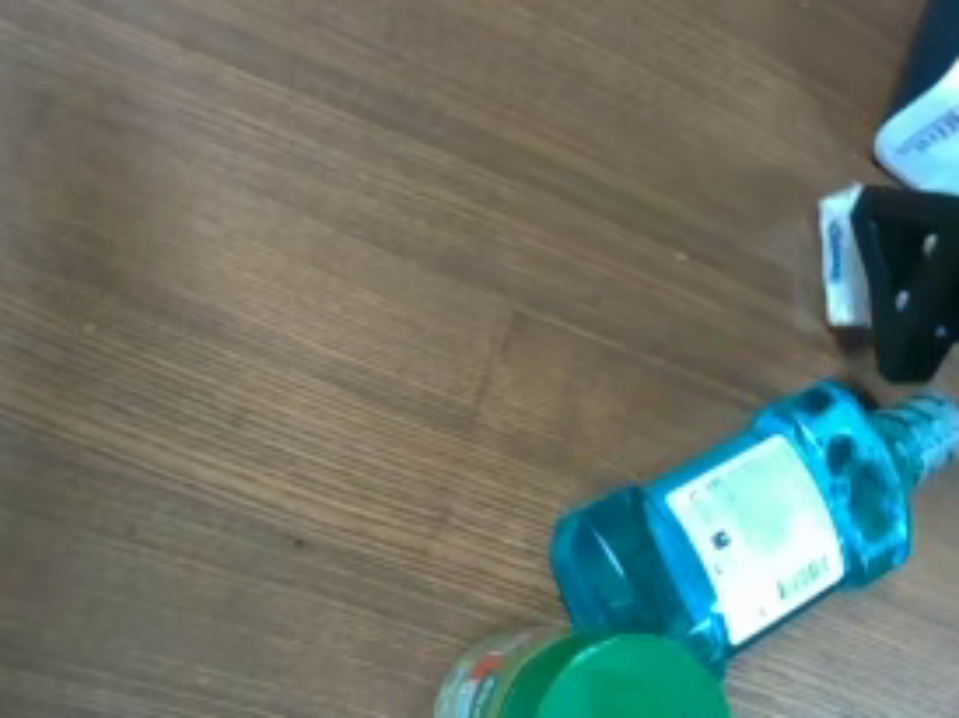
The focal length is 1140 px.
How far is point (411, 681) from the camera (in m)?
0.380
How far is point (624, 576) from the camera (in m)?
0.381
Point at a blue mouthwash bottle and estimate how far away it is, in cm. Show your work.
Pixel: (705, 551)
Opposite edges: (726, 442), (810, 599)
Span in the image = √((810 − 726)² + (599 − 442)²) = 178 px
Physical span ≈ 6.4 cm
Distance = focal length × physical span ÷ span in the image = 1140 × 6.4 ÷ 178 = 41.0 cm
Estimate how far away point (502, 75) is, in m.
0.414
